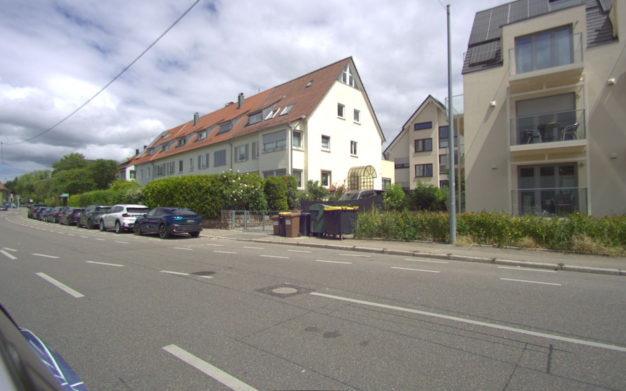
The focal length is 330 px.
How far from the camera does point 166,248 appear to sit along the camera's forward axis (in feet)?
40.2

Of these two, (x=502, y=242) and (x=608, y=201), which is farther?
(x=608, y=201)

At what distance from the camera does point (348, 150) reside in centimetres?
2837

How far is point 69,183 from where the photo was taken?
4387cm

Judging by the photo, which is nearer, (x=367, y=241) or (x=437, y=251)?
(x=437, y=251)

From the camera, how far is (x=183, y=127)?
5062 cm

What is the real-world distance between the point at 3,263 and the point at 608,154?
20042mm

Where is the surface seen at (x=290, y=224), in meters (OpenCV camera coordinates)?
(-0.79, 1.27, 14.28)

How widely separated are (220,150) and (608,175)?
29.6 metres

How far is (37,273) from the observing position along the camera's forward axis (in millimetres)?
7376

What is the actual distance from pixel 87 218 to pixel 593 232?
26463mm

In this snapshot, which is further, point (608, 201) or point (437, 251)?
point (608, 201)

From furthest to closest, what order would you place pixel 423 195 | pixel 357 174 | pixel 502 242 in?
pixel 357 174
pixel 423 195
pixel 502 242

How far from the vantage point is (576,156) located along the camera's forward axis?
12814mm

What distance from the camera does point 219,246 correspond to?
13079mm

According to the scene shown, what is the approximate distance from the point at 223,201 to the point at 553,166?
16.2m

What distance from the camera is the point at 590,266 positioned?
775 centimetres

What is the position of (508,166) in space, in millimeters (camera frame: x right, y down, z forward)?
(8706, -1186, 14132)

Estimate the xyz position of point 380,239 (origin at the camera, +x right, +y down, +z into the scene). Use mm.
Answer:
(2855, 1738, 12760)

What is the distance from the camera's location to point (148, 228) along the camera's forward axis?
16265 mm

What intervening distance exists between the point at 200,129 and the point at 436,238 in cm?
3631

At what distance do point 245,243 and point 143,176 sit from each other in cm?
4016

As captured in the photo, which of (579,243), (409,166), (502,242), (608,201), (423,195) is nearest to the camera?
(579,243)
